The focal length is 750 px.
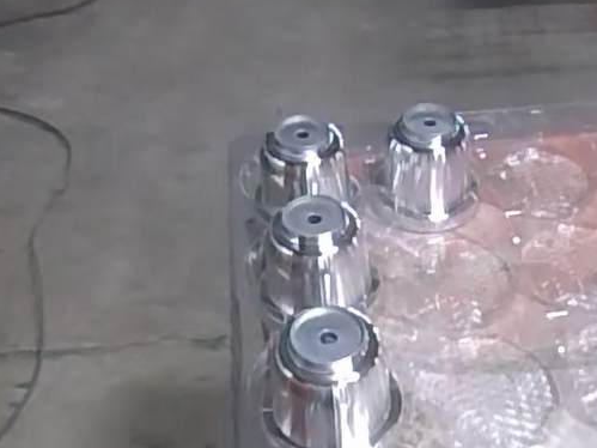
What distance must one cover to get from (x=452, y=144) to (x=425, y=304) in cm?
13.6

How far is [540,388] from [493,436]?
0.055 meters

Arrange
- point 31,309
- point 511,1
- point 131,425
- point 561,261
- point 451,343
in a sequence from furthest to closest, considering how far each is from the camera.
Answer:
point 511,1, point 31,309, point 131,425, point 561,261, point 451,343

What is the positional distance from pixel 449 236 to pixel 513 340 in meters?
0.125

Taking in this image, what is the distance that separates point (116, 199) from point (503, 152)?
4.351ft

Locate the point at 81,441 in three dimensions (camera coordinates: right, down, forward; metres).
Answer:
(-0.372, 0.379, 1.352)

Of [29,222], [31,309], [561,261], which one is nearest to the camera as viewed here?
[561,261]

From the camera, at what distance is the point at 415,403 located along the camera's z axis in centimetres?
49.8

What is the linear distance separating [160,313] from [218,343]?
129 mm

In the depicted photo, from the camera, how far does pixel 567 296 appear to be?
0.554m

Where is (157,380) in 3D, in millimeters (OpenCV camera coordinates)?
(-253, 286, 1403)

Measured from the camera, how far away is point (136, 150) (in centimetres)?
200.0

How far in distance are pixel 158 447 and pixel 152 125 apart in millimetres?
1045

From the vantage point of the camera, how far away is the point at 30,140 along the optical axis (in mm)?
2113

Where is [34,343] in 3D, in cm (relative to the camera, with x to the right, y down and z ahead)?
(-52.9, 24.3, 159.2)

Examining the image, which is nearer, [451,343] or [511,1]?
[451,343]

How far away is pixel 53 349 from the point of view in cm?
154.1

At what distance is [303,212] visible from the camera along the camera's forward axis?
1.758 ft

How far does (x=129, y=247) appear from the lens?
5.841ft

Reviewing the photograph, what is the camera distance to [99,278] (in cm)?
174.4

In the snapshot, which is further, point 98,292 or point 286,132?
point 98,292

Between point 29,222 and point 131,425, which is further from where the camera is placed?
point 29,222

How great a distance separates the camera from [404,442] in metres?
0.478
